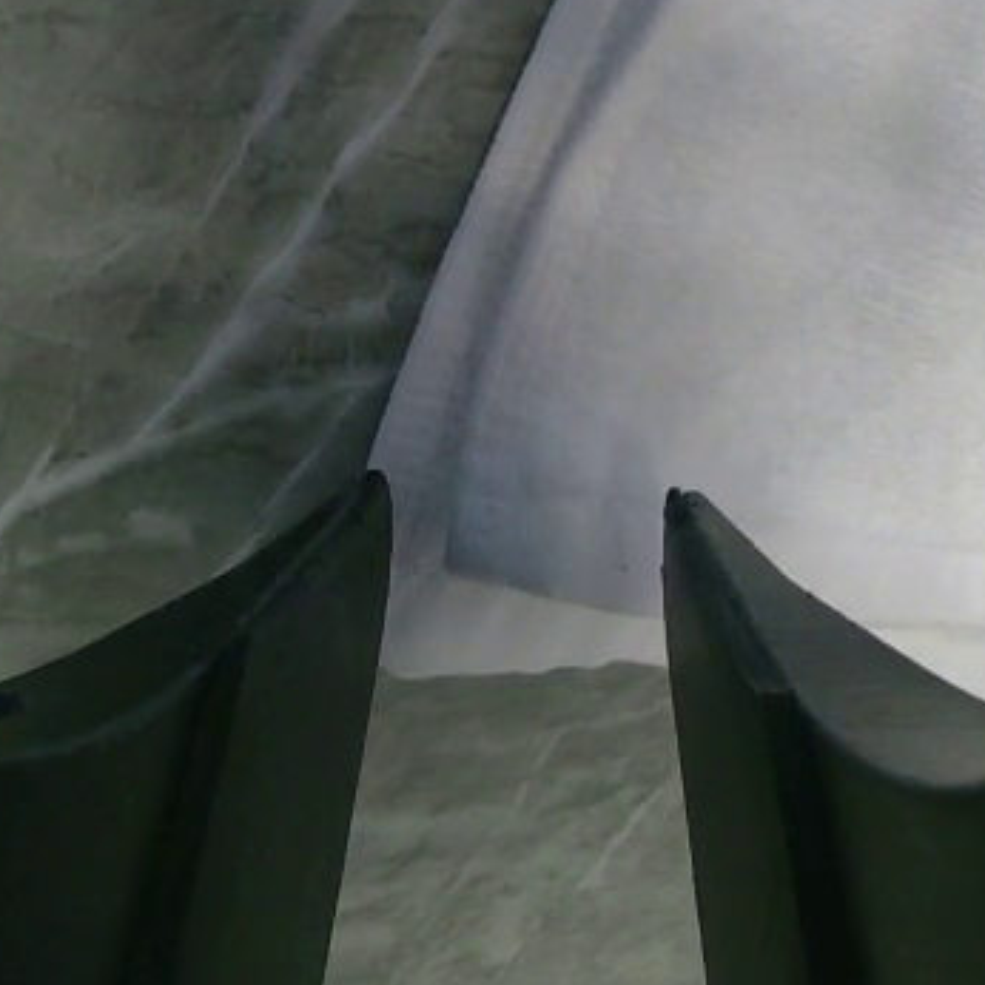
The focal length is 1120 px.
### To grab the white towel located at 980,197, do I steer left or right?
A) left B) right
B

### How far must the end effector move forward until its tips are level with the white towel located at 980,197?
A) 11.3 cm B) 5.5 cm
B

